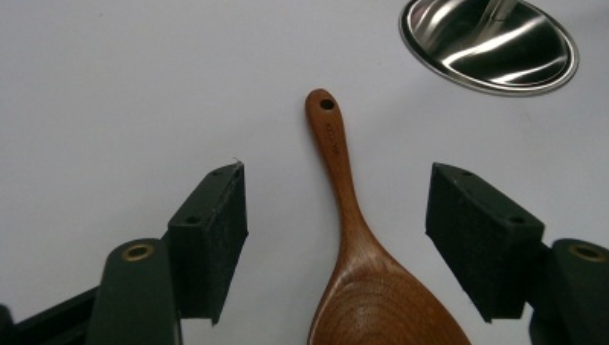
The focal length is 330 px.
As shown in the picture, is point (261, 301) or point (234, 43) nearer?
point (261, 301)

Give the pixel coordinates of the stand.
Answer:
[489, 41]

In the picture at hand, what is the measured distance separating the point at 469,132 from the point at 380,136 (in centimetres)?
7.1

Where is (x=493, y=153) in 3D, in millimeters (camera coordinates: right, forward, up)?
(145, 253, 15)

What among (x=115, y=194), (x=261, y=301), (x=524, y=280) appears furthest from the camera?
(x=115, y=194)

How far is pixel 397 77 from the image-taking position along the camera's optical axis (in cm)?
29.3

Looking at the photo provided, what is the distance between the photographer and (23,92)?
1.201 ft

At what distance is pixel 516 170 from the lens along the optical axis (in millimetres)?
245

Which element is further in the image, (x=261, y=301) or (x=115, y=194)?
(x=115, y=194)

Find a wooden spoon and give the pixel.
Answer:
(360,277)

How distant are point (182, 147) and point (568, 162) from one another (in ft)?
0.977

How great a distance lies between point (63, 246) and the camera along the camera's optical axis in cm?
26.6

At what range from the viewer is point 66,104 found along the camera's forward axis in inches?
13.68

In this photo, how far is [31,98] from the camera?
1.182ft

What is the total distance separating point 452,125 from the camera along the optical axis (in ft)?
0.880

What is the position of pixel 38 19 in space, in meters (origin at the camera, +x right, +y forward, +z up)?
(-0.351, 0.429, 0.203)

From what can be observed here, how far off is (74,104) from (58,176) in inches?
3.40

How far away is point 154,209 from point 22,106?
0.805 ft

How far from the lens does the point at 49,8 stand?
44.2 centimetres
